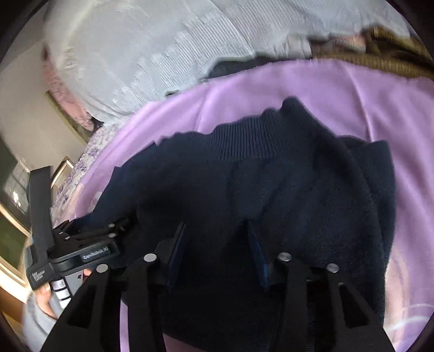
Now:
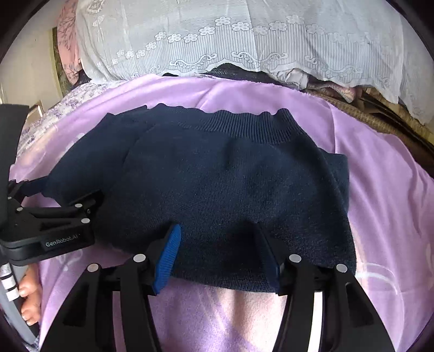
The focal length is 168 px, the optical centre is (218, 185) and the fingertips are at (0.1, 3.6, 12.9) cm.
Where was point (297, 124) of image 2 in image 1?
[308, 114]
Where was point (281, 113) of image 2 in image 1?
[288, 104]
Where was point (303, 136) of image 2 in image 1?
[318, 129]
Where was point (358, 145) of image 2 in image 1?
[396, 114]
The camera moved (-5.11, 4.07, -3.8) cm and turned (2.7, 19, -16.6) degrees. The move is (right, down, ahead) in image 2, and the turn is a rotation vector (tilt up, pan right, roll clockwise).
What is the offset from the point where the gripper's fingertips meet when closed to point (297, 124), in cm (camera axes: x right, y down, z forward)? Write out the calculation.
Same point in image 1: (308, 114)
Lens distortion: noticeable, but triangulation still works here
With the camera's turn undone = (308, 114) rotated by (-2.7, -19, 16.6) degrees = (258, 148)
Shift in x = 258 - 297 = -39 px
Pixels from centre = 258 - 218 = 40 px
Depth = (focal length * move right - pixels from centre * move ahead) / shift = (168 * (-5.11) - 40 * (-3.8)) / (-39) = (-858.48 - (-152)) / (-39) = -706.48 / (-39) = 18.1 cm
Right of the camera: about 9.7 cm
Down from the camera: about -7.4 cm
Offset = (right, down, depth) - fingertips = (9.7, -7.4, 18.1) - (0.1, 3.6, 12.9) = (9.6, -11.0, 5.2) cm
Between the fingers? no
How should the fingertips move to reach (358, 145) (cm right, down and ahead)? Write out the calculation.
Same point in image 1: (396, 114)
Lens distortion: too large to triangulate
Depth by eye: about 17.4 cm
Right of the camera: about 20.3 cm
Down from the camera: about -5.7 cm
Offset = (right, down, depth) - fingertips = (20.3, -5.7, 17.4) - (0.1, 3.6, 12.9) = (20.2, -9.3, 4.5) cm
Between the fingers? no
